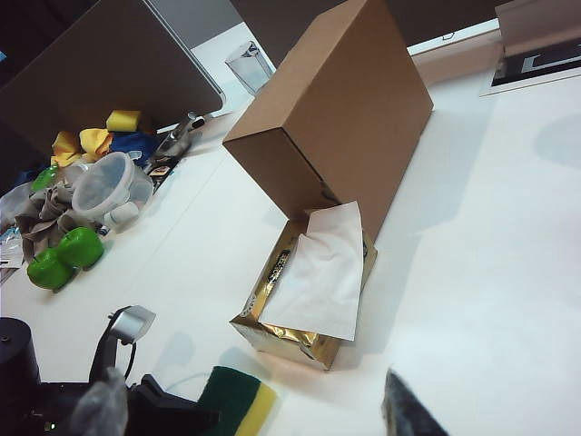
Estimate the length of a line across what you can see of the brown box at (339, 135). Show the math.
Actual size ≈ 24.5 cm
Edges: (283, 211), (405, 47)
Size in pixels = sqrt((405 - 283)^2 + (211 - 47)^2) = 204 px
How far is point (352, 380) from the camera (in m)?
0.35
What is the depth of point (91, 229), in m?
0.92
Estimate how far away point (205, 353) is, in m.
0.48
